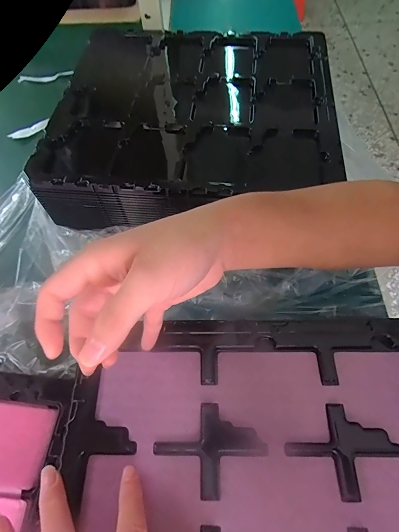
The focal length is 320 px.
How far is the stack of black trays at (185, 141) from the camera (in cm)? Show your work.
Endpoints: (24, 169), (338, 122)
Real size: about 45.8 cm
Size in the image = sqrt((338 - 24)^2 + (169 - 122)^2) = 317 px
Distance = focal length * real size / size in the image = 320 * 45.8 / 317 = 46.2 cm
